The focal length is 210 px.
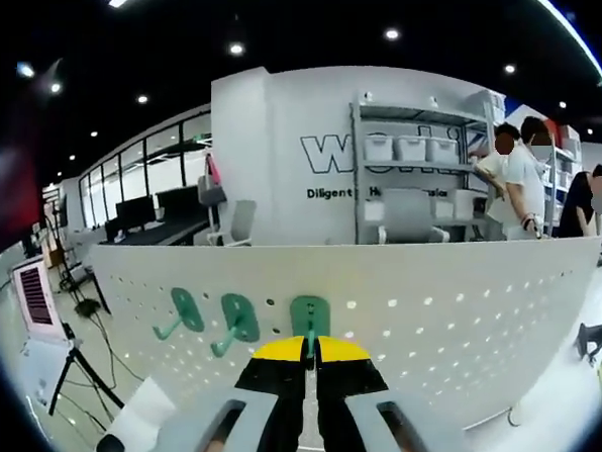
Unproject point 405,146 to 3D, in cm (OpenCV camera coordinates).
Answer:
(93.9, -74.3, 168.6)

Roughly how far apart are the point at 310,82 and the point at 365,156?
1272 mm

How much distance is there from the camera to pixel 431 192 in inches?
87.70

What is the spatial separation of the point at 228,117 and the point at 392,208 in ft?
6.803

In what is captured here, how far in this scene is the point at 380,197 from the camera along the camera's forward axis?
236.4cm

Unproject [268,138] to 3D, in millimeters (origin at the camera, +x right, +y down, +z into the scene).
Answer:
(-378, -999, 2265)

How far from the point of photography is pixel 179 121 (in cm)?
297.8

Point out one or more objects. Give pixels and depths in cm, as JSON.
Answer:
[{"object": "pegboard", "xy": [439, 311], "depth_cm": 11.2}]

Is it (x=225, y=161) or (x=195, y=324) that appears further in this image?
(x=225, y=161)

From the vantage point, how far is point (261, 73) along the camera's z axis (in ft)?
6.620

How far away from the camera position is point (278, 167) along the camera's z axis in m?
2.513

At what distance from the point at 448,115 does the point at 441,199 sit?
92.1 cm

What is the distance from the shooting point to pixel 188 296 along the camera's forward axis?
0.144 meters

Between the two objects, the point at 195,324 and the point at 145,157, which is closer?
the point at 195,324

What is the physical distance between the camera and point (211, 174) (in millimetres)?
2266

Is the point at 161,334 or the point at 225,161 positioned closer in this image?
the point at 161,334

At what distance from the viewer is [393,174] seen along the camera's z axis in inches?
89.39

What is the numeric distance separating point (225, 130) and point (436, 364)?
2.650 m
